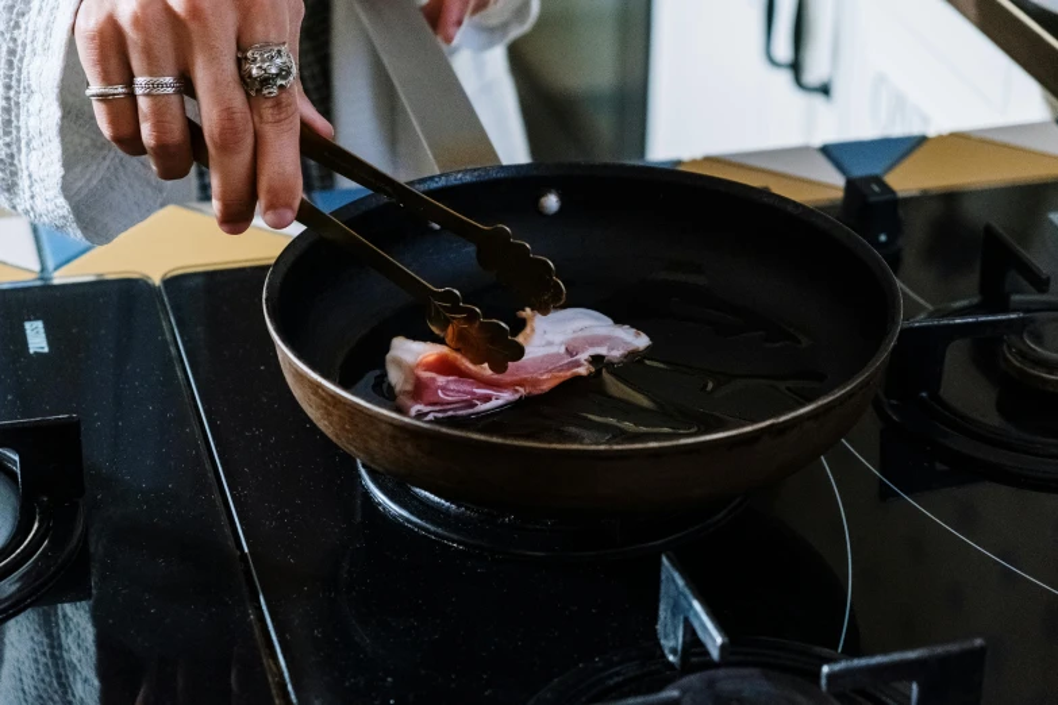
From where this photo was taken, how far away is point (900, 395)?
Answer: 32.8 in
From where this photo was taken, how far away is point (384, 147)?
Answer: 47.4 in
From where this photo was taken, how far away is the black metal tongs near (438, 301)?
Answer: 31.4 in
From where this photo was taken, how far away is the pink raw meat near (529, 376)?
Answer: 31.7 in
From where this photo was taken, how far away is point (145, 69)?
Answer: 29.9 in
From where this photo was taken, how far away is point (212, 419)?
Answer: 32.8 in
